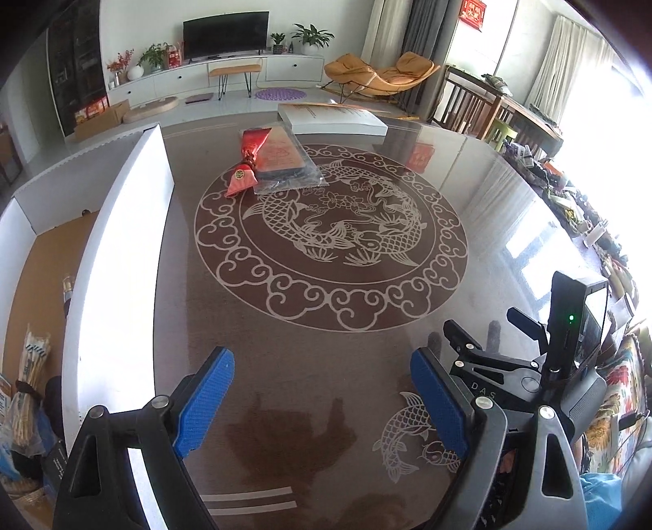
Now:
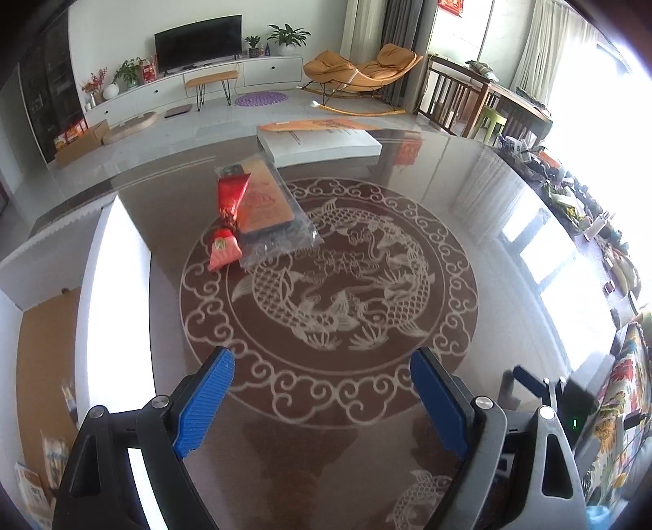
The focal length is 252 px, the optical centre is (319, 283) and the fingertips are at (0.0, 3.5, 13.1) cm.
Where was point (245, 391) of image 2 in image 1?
[243, 287]
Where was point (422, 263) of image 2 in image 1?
[416, 214]
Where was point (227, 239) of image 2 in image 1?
[246, 171]
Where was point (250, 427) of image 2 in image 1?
[241, 321]
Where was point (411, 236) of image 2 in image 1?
[407, 193]
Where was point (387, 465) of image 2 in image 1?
[376, 380]
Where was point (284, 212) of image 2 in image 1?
[296, 161]
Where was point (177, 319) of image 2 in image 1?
[190, 231]
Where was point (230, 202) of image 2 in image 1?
[252, 146]
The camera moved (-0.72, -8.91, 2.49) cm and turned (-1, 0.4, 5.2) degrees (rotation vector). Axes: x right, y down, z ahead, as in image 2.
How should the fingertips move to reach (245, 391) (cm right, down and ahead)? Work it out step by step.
Same point in image 1: (243, 287)
Lens distortion: too large to triangulate
Estimated depth ≈ 20.3 cm
Right of the camera ≈ -6.6 cm
Down from the camera ≈ 9.6 cm
From the fingertips = (right, down, depth) − fingertips = (-6.6, 9.6, 20.3) − (0.0, 3.5, 13.1) = (-6.6, 6.1, 7.2) cm
Would the fingertips close on that exact spot? no
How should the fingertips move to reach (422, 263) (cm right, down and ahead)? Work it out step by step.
Same point in image 1: (416, 214)
Lens distortion: too large to triangulate
Estimated depth ≈ 29.7 cm
Right of the camera ≈ 13.0 cm
Down from the camera ≈ -2.4 cm
From the fingertips = (right, down, depth) − fingertips = (13.0, -2.4, 29.7) − (0.0, 3.5, 13.1) = (13.0, -5.9, 16.6) cm
Would the fingertips close on that exact spot? no
